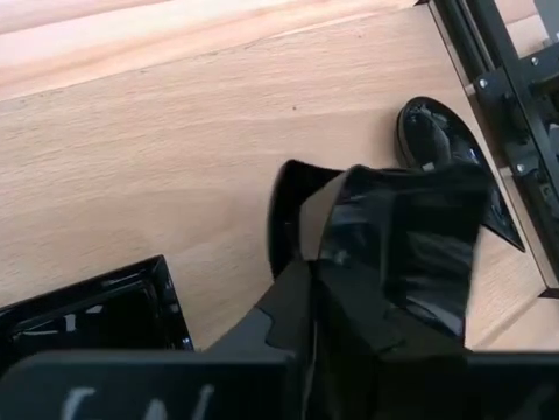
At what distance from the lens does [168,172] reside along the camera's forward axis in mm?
160

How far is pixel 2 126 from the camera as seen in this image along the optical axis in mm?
140

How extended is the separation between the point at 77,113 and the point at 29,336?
0.085 meters

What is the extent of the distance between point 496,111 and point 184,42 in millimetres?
357

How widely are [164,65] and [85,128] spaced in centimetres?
4.5

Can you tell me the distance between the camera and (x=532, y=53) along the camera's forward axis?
0.475 meters

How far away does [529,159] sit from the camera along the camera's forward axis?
17.17 inches

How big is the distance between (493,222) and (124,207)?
182mm

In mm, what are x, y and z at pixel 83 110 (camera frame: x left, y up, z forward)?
(79, 40, 152)

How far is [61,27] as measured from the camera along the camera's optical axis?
0.292 m

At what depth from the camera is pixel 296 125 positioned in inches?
7.35

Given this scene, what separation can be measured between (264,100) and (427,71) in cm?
11.0

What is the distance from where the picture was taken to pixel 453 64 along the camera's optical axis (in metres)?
0.236

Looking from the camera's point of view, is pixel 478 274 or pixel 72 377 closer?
pixel 72 377

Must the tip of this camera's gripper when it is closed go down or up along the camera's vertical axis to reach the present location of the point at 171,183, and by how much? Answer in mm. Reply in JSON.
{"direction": "up", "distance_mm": 31}

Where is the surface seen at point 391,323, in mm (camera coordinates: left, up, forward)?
(-20, -20, 68)

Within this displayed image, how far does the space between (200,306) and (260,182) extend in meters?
0.061

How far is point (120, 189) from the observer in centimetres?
15.2

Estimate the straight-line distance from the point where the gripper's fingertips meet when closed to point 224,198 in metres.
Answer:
0.072

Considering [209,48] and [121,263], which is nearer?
[121,263]

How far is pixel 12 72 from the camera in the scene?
27.4cm

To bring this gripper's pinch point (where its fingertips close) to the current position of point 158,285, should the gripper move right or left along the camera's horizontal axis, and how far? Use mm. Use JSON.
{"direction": "left", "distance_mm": 53}

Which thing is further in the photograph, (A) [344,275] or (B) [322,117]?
(B) [322,117]

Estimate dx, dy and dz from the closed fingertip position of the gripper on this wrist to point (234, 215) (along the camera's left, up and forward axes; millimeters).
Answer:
(30, 18, 59)

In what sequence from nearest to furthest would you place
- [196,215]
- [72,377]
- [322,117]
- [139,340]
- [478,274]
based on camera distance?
[72,377] < [139,340] < [196,215] < [322,117] < [478,274]

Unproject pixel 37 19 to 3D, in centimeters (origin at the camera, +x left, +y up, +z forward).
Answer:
(18.4, 14.5, 28.6)

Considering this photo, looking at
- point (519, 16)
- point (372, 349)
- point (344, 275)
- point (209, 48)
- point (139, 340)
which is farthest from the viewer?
point (519, 16)
